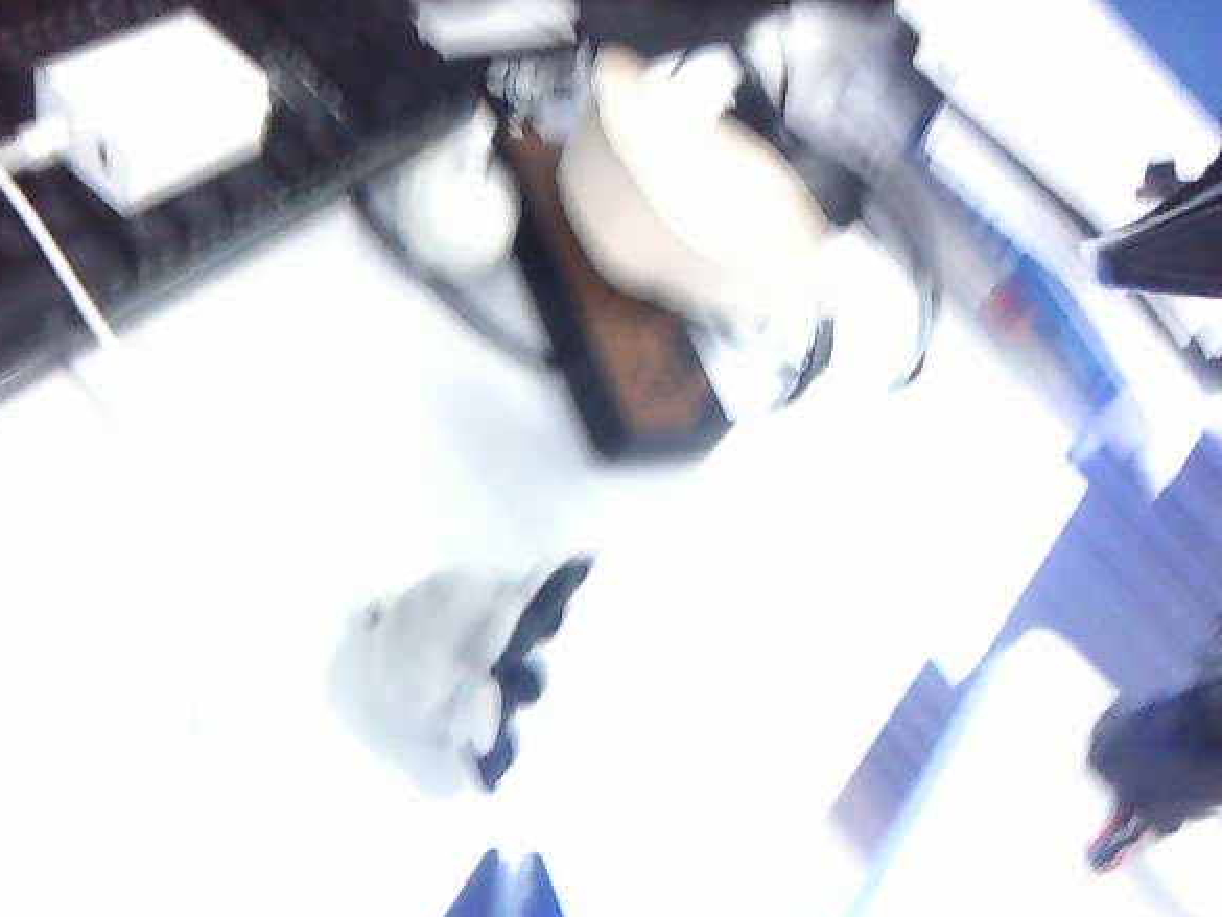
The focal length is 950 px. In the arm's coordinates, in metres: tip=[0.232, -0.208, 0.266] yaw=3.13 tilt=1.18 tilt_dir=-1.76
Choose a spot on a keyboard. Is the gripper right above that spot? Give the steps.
Keyboard: pixel (362, 92)
Going straight down, the gripper lands: below the image
Gap right in the image ~ -0.039 m
Gap up in the image ~ 0.383 m
Image right, in the arm's axes = (cos(yaw), sin(yaw)) = (cos(3.13), sin(3.13)) = (-1.000, 0.012)
Image up, in the arm's axes = (-sin(yaw), cos(yaw)) = (-0.012, -1.000)
Move = gap right * image right + gap up * image up = -0.039 * (-1.000, 0.012) + 0.383 * (-0.012, -1.000) = (0.034, -0.383) m
Goal = tip + move = (0.232, -0.208) + (0.034, -0.383) = (0.266, -0.591) m
Length of the move = sqrt(0.034**2 + (-0.383)**2) = 0.385 m
Lined up (within 0.02 m)? 0.385 >= 0.02, so no
